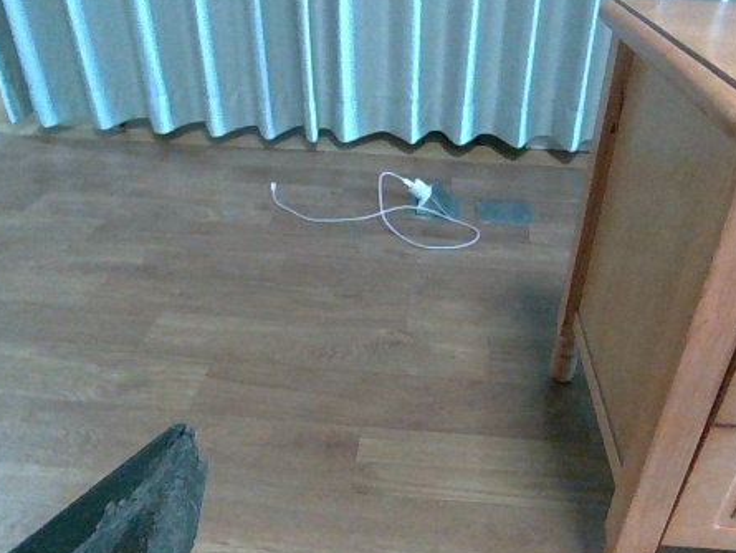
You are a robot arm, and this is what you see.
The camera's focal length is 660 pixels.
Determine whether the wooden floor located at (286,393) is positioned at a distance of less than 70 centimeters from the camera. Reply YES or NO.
NO
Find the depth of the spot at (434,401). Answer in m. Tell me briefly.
Seen from the camera, the spot at (434,401) lies at a depth of 0.937 meters.
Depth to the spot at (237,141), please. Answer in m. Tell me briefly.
The range from the camera to the spot at (237,141) is 1.887 meters.
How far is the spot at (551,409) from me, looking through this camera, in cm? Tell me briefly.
In this image, the depth of the spot at (551,409) is roughly 92.2 centimeters.
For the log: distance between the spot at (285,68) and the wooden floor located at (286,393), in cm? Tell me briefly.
Between the spot at (285,68) and the wooden floor located at (286,393), the distance is 107.1 centimeters.
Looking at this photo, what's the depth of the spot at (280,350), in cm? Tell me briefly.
The spot at (280,350) appears at a camera distance of 104.4 centimeters.
